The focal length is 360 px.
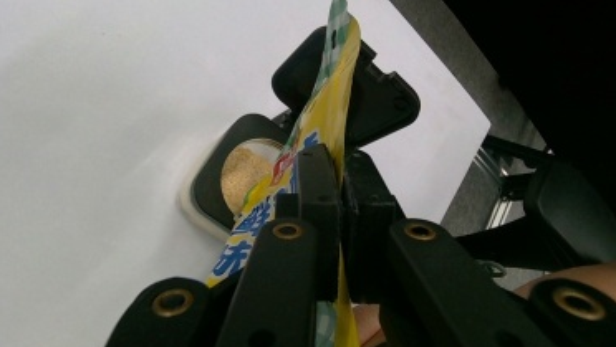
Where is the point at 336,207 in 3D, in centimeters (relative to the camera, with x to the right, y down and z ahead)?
(0.7, 0.8, 8.3)

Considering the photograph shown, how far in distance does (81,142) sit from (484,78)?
156.1 cm

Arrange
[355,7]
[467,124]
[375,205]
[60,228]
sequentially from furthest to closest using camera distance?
[467,124], [355,7], [60,228], [375,205]

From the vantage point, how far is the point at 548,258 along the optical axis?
0.418 meters

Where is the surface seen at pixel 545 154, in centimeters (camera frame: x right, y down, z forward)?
(88.1, -7.1, 135.7)

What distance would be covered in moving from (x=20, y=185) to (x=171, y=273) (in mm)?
118

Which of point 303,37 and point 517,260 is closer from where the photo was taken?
point 303,37

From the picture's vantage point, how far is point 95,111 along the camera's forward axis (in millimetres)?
259

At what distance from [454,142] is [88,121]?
0.379 m

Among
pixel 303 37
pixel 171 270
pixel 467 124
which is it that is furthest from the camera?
pixel 467 124

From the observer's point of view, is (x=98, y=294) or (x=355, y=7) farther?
(x=355, y=7)

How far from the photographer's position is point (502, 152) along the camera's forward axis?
4.750 ft

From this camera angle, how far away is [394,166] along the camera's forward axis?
0.388 metres

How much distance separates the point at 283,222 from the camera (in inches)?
3.05

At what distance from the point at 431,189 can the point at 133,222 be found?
0.306 meters

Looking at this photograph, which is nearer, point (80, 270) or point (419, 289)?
point (419, 289)

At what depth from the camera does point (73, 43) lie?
0.257 metres

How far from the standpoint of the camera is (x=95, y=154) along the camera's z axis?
0.838 ft

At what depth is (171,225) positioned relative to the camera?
10.79 inches

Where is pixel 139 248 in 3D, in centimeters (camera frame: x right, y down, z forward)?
(-12.5, 5.6, 26.2)

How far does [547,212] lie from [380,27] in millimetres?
265

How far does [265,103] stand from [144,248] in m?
0.159

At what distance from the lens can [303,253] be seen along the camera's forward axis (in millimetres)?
68
